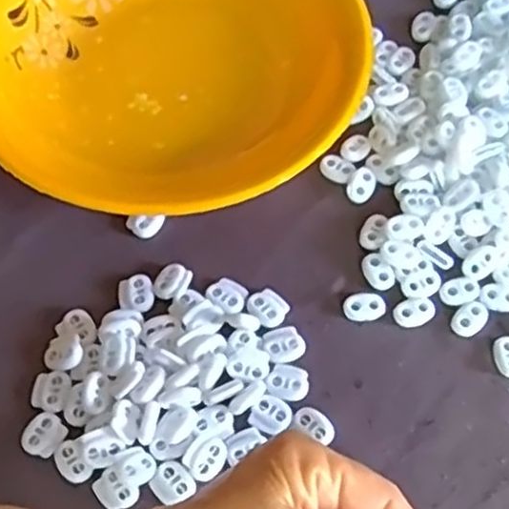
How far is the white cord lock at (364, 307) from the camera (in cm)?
39.8
